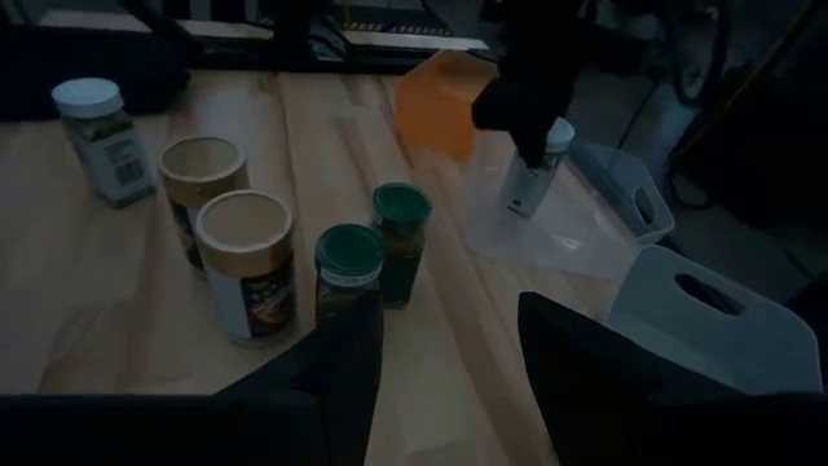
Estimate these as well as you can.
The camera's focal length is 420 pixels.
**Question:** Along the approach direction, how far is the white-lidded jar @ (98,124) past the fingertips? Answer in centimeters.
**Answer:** about 25.8 cm

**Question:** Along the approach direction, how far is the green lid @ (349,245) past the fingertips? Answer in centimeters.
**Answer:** about 15.4 cm

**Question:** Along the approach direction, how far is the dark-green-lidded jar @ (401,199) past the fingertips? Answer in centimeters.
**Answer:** about 20.6 cm

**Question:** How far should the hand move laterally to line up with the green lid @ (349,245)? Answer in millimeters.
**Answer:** left by 54 mm

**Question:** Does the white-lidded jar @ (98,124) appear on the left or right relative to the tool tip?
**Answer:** left

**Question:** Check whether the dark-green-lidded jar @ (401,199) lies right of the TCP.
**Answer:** nope

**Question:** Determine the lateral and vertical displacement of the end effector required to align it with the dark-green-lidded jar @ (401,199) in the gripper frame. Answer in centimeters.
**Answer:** left by 2.3 cm and down by 2.9 cm

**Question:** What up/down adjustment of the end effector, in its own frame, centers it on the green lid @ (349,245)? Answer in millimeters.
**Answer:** down by 45 mm

